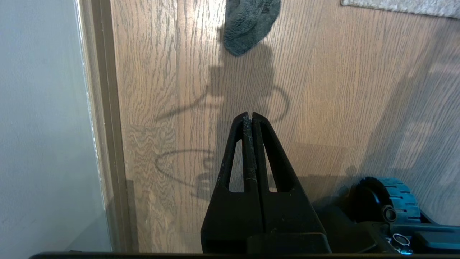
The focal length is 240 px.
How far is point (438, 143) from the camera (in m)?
0.519
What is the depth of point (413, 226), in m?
0.385
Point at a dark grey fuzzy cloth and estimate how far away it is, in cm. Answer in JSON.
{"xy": [251, 14], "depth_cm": 40.3}
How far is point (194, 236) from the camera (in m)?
0.627
